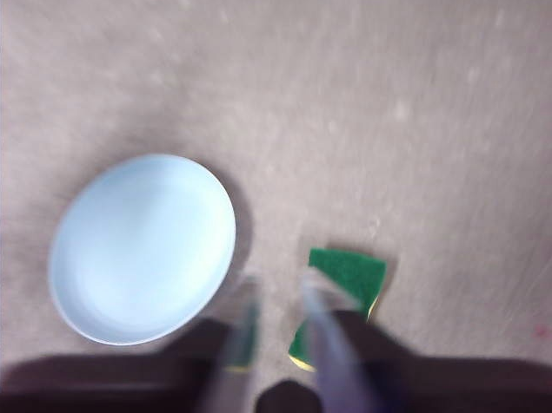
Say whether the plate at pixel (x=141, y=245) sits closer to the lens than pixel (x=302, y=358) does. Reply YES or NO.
NO
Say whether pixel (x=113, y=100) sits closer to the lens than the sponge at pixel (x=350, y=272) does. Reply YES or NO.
NO
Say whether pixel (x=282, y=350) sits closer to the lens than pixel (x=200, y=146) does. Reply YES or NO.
YES
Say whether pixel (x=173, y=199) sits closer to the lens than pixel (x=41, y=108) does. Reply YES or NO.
YES
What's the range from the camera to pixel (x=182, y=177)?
Around 44.0 cm.
